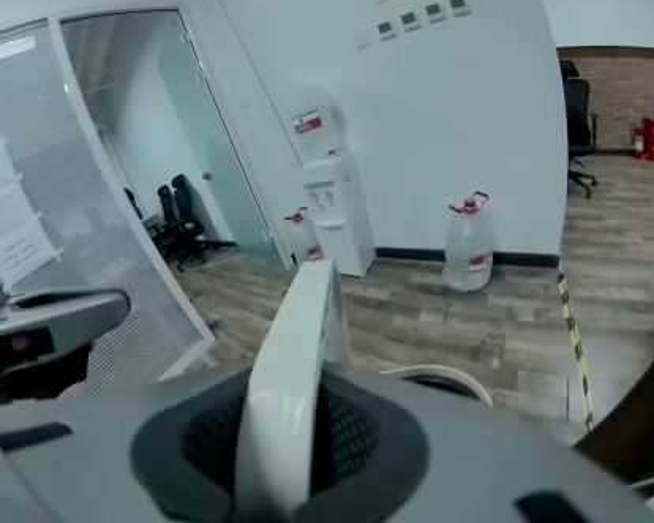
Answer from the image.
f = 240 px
The depth at pixel (357, 125) is 128.8 centimeters.
The distance from the camera to pixel (432, 149) exceeds that to the handle seen at (300, 332) by 107.5 centimeters.
The difference in camera distance, pixel (122, 158) minus pixel (207, 384), is 320.3 centimeters.
Straight-line distance, the handle seen at (300, 332) to pixel (398, 40): 141.7 centimeters.
Pixel (463, 187) lies at roughly 120.6 centimeters from the camera.
The Euclidean distance from pixel (122, 158) to pixel (357, 125) measures 459.7 centimeters.
The depth of pixel (436, 259) is 155.8 centimeters.
